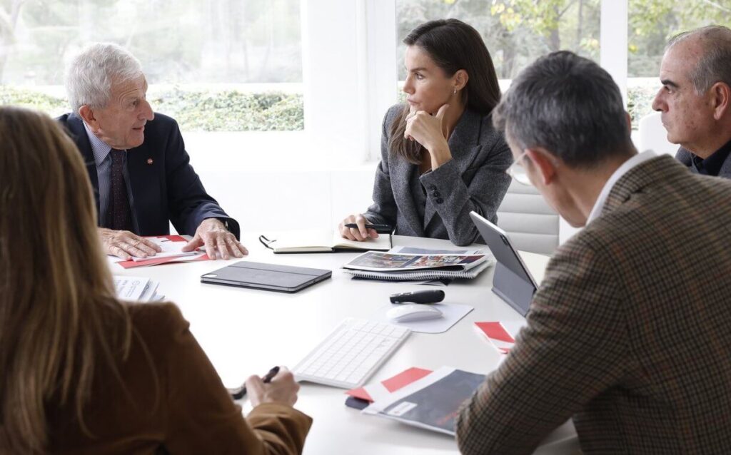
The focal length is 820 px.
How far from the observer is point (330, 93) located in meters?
4.15

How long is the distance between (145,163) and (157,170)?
0.16 ft

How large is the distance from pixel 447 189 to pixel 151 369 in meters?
1.74

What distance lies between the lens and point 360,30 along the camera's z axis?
4.16 metres

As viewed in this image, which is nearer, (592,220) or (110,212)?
(592,220)

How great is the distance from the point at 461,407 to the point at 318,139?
3066mm

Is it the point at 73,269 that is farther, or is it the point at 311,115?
the point at 311,115

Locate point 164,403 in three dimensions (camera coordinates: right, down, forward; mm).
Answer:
(-262, 229, 1063)

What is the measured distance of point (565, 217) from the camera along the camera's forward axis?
4.59 feet

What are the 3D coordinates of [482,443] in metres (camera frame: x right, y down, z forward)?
(0.17, 0.32, 1.21)

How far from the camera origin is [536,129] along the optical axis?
1.28m

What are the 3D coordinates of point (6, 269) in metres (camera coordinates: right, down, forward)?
(-0.43, 0.05, 0.98)

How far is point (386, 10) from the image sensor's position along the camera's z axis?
165 inches

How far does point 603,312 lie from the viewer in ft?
3.63

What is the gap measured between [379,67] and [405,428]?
3118 mm

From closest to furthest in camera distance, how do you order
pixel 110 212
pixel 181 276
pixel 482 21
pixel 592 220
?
1. pixel 592 220
2. pixel 181 276
3. pixel 110 212
4. pixel 482 21

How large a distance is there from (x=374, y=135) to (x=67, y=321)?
3439 mm

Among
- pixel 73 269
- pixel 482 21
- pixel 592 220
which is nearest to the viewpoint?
pixel 73 269

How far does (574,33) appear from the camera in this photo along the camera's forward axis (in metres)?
4.11

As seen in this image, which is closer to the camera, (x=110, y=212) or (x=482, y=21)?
(x=110, y=212)

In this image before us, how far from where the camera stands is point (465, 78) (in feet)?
9.46

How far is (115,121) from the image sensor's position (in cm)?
286

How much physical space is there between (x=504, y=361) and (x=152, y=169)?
82.9 inches
